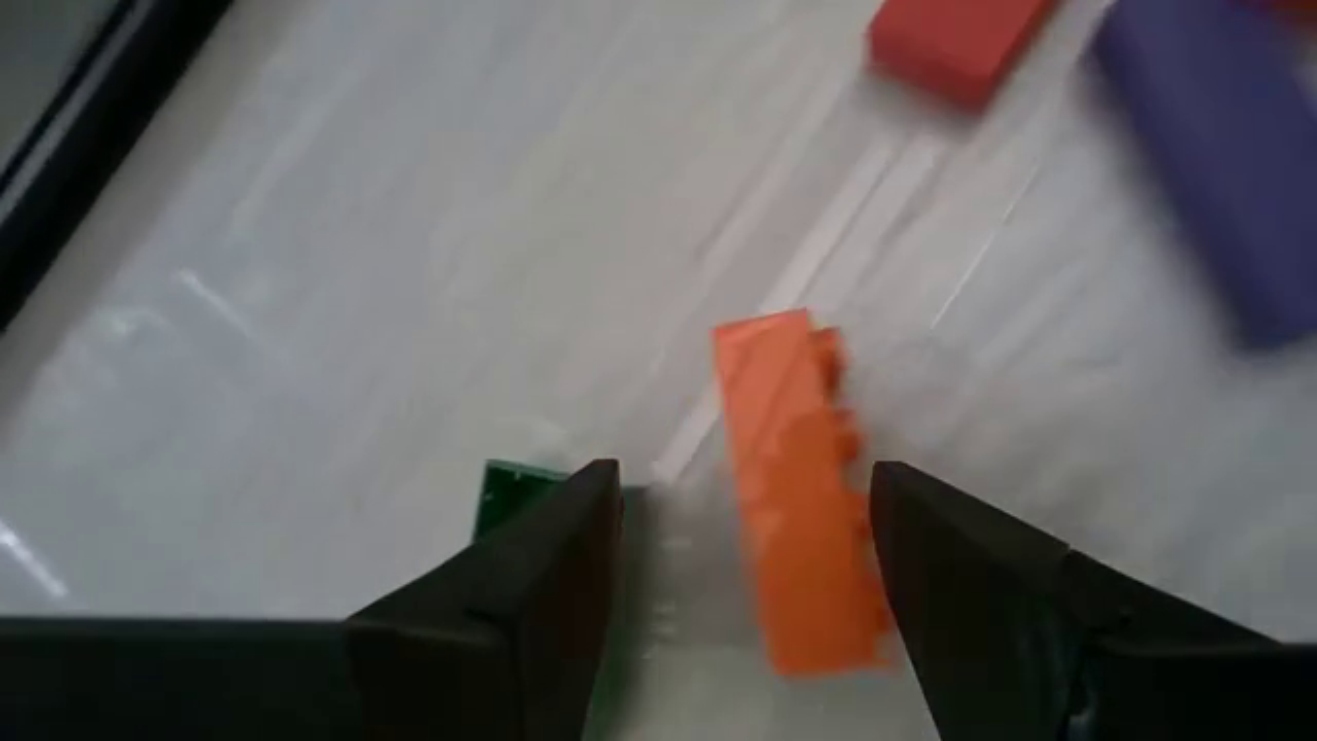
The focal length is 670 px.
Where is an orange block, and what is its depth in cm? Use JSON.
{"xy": [826, 618], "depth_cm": 11.4}
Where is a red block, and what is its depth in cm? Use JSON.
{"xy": [949, 44], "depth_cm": 13.8}
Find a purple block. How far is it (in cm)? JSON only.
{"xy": [1196, 62], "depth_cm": 12.7}
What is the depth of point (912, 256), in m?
0.15
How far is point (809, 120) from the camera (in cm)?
15.8
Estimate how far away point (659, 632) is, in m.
0.15
